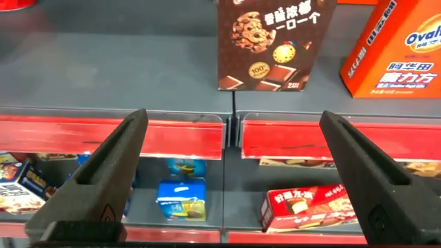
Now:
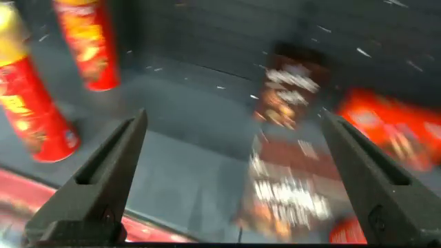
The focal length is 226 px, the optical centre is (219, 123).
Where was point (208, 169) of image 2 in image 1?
[169, 50]
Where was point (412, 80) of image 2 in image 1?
out of view
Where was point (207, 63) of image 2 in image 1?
out of view
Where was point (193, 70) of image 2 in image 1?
out of view
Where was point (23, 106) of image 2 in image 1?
out of view
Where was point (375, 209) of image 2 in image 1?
on the gripper
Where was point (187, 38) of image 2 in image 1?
out of view
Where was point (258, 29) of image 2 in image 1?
out of view
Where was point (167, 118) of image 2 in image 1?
[105, 20]
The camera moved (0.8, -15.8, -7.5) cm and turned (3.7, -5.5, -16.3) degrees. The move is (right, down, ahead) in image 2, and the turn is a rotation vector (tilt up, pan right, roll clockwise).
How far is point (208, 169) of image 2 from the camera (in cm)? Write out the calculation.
Same point in image 1: (169, 50)
Lens distortion: small
Corrected for the turn = (169, 50) rotated by (-3.7, 5.5, 16.3) degrees = (211, 59)
Shift in y = 59 − 169 = -110 px
Pixels from centre = 59 − 123 = -64 px
Depth = (focal length × move down − pixels from centre × move ahead) ÷ shift = (226 × (-15.8) − (-64) × (-7.5)) ÷ (-110) = (-3570.8 − 480) ÷ (-110) = -4050.8 ÷ (-110) = 36.8 cm
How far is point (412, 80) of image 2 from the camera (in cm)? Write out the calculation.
Same point in image 1: out of view, so can't triangulate
Estimated depth ≈ 39.3 cm
